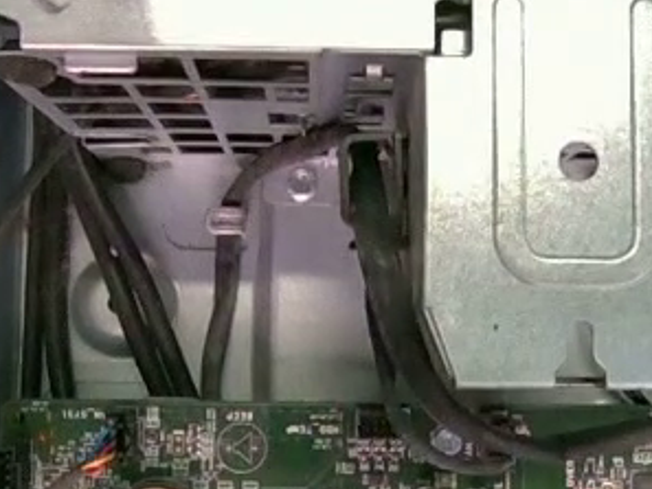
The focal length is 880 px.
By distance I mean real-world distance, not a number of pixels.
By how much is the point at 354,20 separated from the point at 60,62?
1.97 inches

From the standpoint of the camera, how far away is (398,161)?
0.158m

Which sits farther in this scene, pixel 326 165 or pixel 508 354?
pixel 326 165

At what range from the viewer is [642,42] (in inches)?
5.54

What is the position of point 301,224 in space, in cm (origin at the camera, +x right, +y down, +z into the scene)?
(-0.6, -0.5, 23.3)

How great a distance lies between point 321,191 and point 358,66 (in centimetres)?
8.5

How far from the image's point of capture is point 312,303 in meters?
0.232

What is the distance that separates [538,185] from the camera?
5.44 inches

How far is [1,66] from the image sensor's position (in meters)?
0.151

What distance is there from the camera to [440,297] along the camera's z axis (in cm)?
13.7

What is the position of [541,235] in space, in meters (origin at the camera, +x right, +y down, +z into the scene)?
(0.034, -0.001, 0.137)

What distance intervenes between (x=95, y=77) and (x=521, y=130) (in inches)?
2.98

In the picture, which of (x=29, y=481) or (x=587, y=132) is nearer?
(x=587, y=132)

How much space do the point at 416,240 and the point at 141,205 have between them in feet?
0.372

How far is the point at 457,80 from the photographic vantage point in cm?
14.1

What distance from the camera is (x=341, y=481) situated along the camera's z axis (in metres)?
0.213

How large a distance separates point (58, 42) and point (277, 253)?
103mm

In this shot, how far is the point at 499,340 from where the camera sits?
0.135 metres

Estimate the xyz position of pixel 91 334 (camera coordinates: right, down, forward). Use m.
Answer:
(-0.063, 0.024, 0.232)

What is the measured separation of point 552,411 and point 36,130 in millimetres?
146

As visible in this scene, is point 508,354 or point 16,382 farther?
point 16,382
